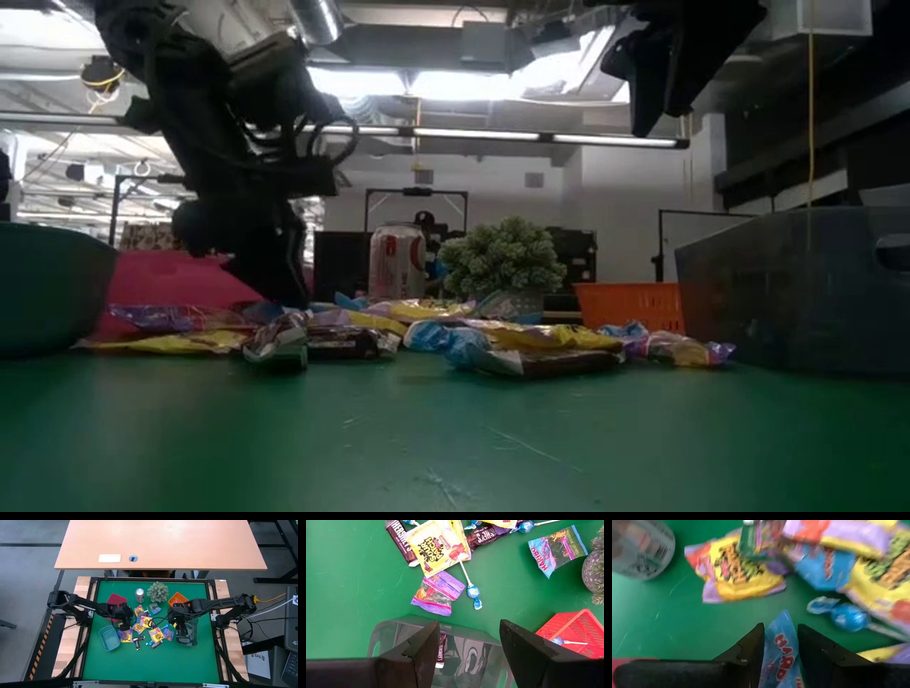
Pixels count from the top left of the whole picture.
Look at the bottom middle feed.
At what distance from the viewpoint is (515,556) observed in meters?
0.27

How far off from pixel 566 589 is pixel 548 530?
0.11 metres

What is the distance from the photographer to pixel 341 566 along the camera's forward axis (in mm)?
261

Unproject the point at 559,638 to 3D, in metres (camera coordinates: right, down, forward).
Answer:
(0.191, 0.064, 0.274)

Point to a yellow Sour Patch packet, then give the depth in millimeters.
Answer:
[438, 543], 246 millimeters

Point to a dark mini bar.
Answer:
(441, 653)

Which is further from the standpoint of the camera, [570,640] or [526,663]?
[570,640]

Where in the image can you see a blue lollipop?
(472, 592)

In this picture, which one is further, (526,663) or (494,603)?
(494,603)

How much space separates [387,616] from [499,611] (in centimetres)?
20.3

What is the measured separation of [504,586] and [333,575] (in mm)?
301

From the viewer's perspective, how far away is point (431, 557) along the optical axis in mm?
247

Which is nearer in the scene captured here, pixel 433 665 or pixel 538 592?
pixel 433 665

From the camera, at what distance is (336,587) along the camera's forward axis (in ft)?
0.86

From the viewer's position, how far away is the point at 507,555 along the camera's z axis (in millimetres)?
270

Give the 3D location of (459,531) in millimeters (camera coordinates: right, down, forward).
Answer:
(10, -119, 251)

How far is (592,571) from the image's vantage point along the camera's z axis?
0.711 feet

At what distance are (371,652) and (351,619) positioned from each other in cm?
11.0

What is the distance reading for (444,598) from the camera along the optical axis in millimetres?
261

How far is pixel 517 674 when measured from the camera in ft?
0.27

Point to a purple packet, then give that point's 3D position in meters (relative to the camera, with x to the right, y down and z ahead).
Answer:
(436, 590), at (-0.030, -0.021, 0.258)
